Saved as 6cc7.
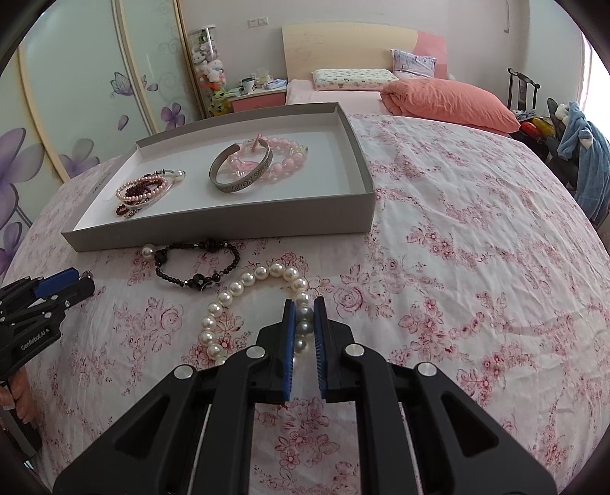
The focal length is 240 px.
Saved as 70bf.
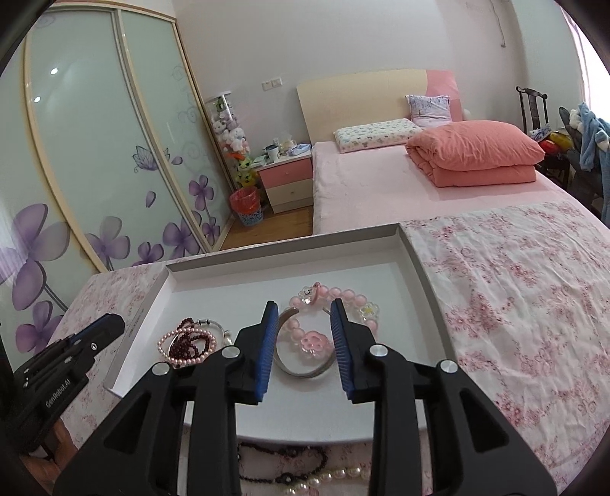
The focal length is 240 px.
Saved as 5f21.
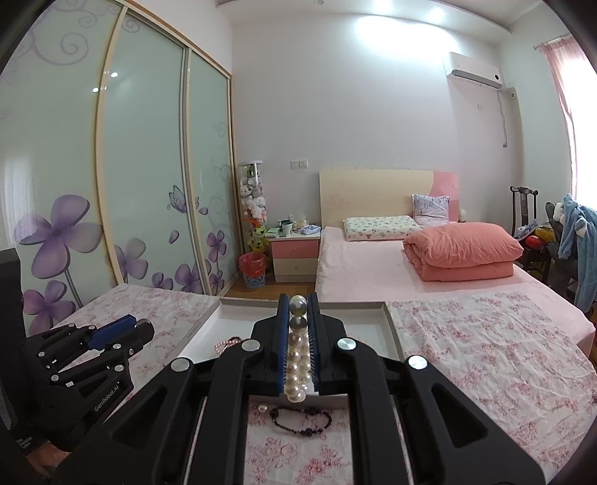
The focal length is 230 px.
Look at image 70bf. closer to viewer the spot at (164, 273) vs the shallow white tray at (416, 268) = The shallow white tray at (416, 268).
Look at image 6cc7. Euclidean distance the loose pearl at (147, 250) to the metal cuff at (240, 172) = 11 cm.
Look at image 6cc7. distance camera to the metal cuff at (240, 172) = 21 cm.
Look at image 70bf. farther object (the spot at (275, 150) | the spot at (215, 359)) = The spot at (275, 150).
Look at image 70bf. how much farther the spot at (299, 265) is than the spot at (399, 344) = 11 cm.
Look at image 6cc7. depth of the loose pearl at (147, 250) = 16 cm.
